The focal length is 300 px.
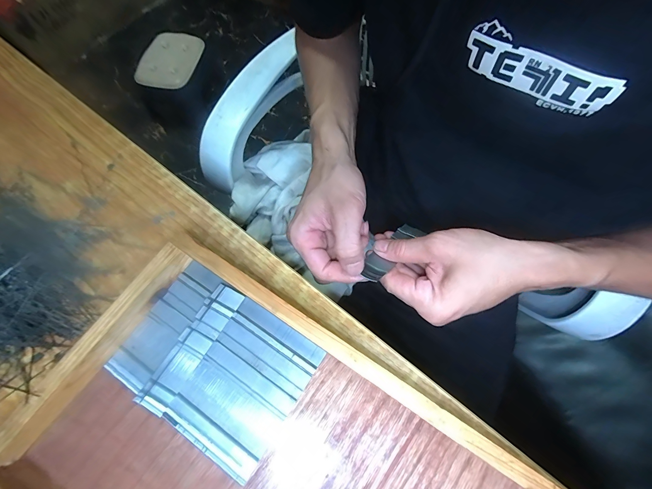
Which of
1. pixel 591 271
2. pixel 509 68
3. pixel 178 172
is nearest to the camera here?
pixel 509 68

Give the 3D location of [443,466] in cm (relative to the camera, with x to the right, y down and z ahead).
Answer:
(8.1, 15.3, 20.5)

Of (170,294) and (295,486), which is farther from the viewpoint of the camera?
(170,294)

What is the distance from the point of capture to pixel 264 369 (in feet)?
0.745

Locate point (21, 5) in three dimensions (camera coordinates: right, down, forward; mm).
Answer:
(-1276, -999, 1244)

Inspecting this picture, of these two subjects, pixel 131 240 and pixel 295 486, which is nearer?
pixel 295 486

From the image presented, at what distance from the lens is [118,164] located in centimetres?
29.8

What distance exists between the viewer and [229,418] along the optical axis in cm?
21.8

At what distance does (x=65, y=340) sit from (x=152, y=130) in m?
1.238

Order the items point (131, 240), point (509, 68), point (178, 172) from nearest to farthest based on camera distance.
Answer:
1. point (509, 68)
2. point (131, 240)
3. point (178, 172)

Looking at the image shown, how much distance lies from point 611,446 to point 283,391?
2.162ft

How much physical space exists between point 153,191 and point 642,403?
864mm

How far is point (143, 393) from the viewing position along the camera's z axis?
221 mm

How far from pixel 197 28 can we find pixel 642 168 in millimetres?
1868

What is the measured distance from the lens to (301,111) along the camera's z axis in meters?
1.246

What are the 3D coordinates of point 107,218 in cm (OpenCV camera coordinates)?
(-20.5, -2.4, 27.9)

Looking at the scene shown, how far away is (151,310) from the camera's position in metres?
0.241

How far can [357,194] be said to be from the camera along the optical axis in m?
0.251

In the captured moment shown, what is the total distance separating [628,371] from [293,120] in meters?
1.230

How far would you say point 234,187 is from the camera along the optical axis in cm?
46.3

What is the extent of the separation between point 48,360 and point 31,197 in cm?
16.2

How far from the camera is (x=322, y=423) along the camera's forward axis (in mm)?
215

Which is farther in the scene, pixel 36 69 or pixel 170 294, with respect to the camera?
pixel 36 69
